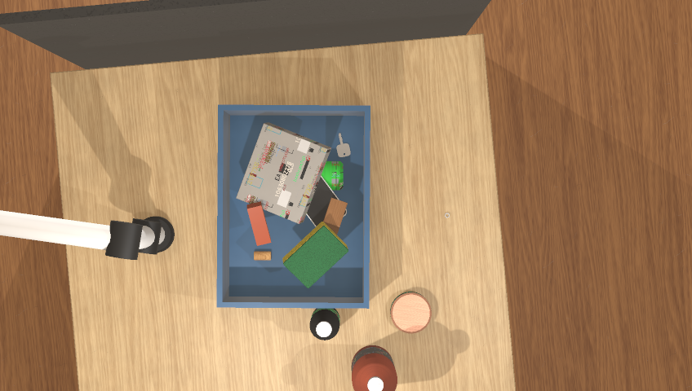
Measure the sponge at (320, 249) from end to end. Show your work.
Actual size ≈ 11.5 cm
Edges: (294, 274), (336, 235)
Size in pixels = sqrt((336 - 294)^2 + (274 - 235)^2) = 57 px
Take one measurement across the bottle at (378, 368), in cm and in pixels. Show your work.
Actual size ≈ 8.2 cm
Edges: (352, 368), (394, 368)
Size in pixels = 394 - 352 = 42 px
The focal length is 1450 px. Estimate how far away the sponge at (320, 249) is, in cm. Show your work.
Depth = focal length * actual size / size in pixels = 1450 * 11.5 / 57 = 292.5 cm
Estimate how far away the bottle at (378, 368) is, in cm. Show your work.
Depth = focal length * actual size / size in pixels = 1450 * 8.2 / 42 = 283.1 cm
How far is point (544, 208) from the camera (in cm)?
376.4
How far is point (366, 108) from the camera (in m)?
2.846
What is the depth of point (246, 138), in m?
3.012
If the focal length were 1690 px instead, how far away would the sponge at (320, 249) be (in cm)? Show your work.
Depth = focal length * actual size / size in pixels = 1690 * 11.5 / 57 = 341.0 cm
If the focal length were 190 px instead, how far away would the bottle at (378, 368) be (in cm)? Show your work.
Depth = focal length * actual size / size in pixels = 190 * 8.2 / 42 = 37.1 cm
